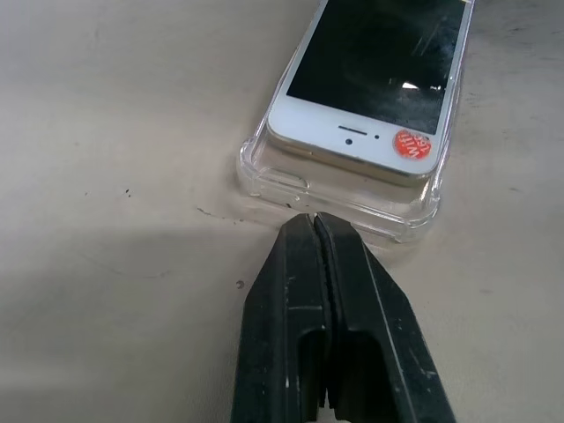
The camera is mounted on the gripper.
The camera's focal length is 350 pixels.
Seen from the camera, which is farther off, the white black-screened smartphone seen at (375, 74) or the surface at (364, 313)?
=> The white black-screened smartphone seen at (375, 74).
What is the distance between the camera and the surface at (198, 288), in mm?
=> 97 mm.
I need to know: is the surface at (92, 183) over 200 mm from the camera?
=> Nope.
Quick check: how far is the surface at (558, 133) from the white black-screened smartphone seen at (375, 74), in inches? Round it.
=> 3 in.
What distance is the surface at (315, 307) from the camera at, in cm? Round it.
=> 6 cm.
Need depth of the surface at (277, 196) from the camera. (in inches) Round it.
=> 4 in.
